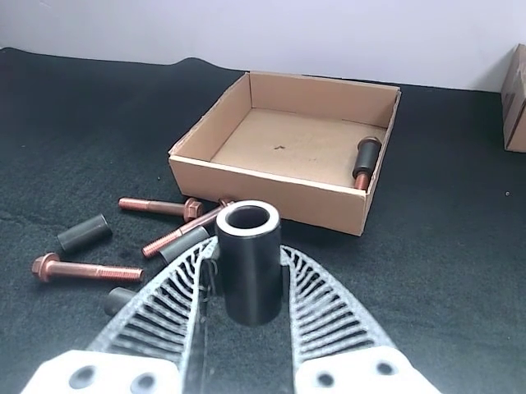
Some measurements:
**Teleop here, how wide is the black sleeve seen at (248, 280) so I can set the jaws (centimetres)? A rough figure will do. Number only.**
2

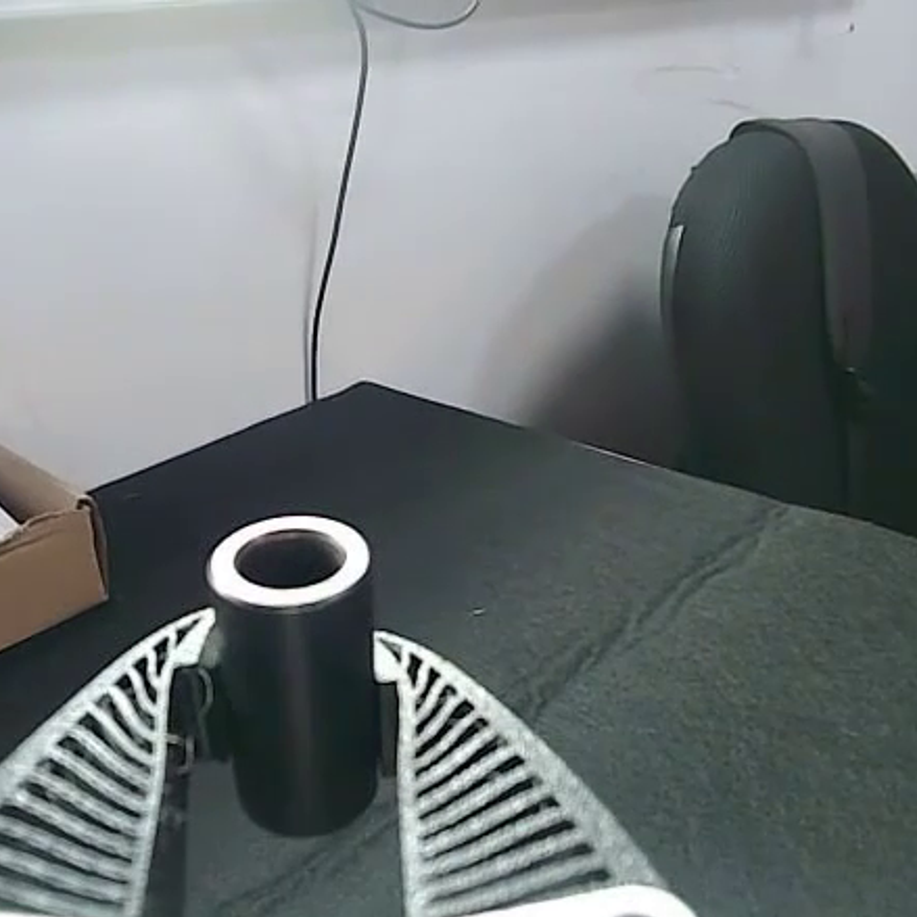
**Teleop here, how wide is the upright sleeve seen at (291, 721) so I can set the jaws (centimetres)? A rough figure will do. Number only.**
2

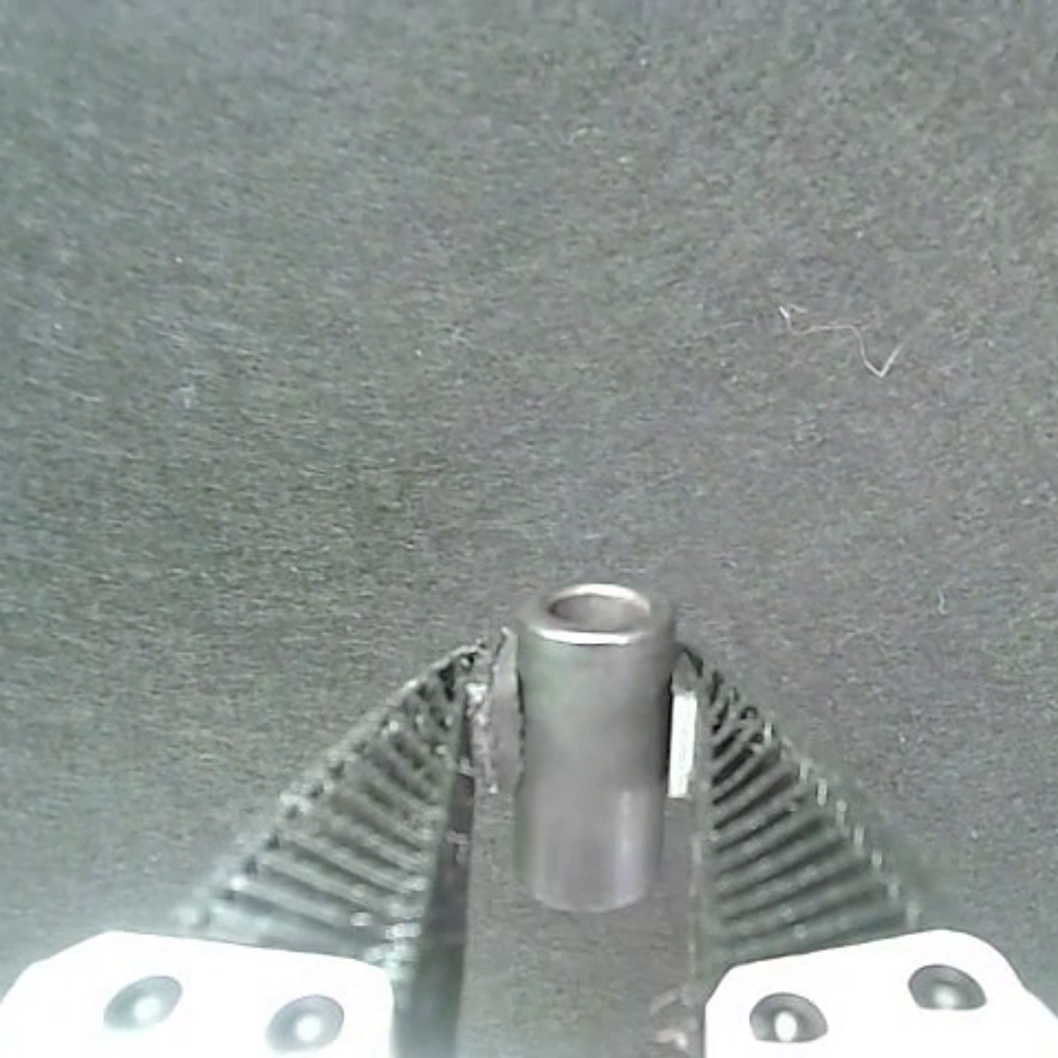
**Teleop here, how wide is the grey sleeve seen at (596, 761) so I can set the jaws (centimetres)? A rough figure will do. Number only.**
2

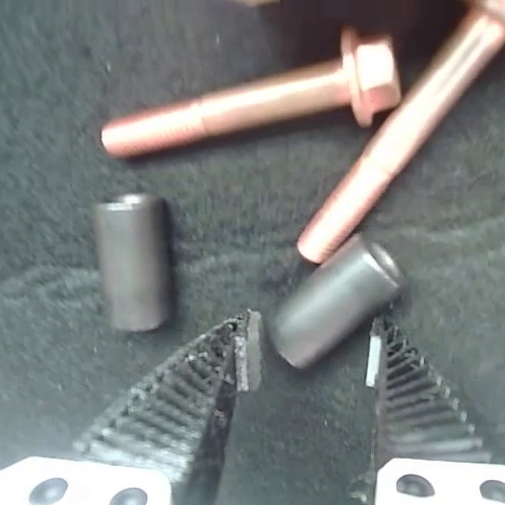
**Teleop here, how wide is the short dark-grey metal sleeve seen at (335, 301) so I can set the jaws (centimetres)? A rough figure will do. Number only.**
2

